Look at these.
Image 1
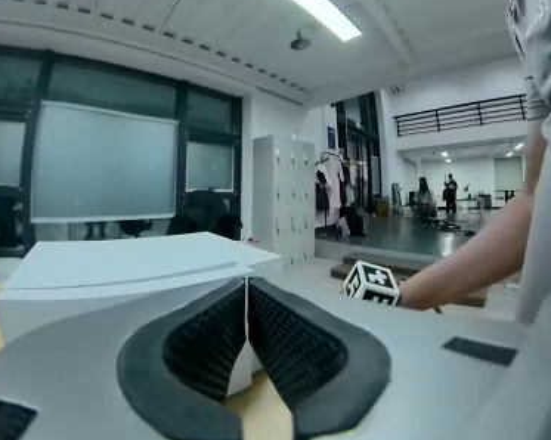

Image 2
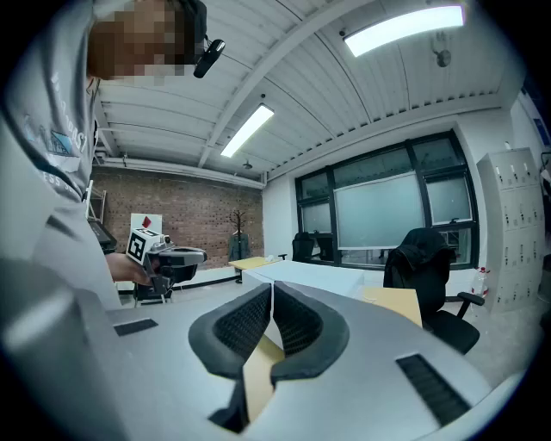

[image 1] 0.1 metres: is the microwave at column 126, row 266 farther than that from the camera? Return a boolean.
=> True
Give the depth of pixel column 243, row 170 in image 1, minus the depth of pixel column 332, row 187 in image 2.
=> 0.5 metres.
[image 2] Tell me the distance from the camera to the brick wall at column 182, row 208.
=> Around 2.6 metres.
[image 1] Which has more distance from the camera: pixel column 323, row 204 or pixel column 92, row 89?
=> Pixel column 323, row 204.
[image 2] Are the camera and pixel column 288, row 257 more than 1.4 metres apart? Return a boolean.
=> True
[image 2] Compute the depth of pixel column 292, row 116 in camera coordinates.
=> Around 1.7 metres.
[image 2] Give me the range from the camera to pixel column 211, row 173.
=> Around 2.7 metres.
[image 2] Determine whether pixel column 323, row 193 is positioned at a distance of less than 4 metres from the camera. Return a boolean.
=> True
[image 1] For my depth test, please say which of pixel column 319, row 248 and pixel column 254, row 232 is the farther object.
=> Pixel column 319, row 248.
